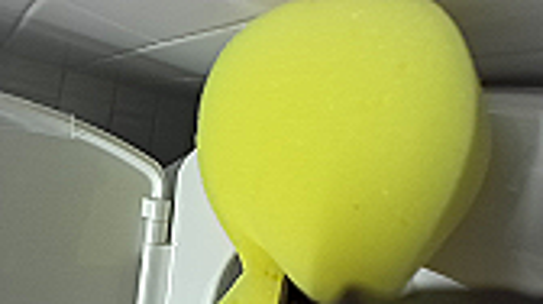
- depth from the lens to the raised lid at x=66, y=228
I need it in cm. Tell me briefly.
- It's roughly 24.7 centimeters from the lens.
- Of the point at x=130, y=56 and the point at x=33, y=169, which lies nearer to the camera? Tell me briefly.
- That would be the point at x=33, y=169.
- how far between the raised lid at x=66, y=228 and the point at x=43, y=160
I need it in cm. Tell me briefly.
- Estimated: 6.2 centimeters.
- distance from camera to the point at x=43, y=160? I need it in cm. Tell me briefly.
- The camera is 23.8 centimeters from the point at x=43, y=160.
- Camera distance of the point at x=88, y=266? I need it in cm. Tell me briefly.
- 25.6 centimeters or so.
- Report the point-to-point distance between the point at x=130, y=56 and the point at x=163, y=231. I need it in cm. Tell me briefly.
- roughly 18.8 centimeters
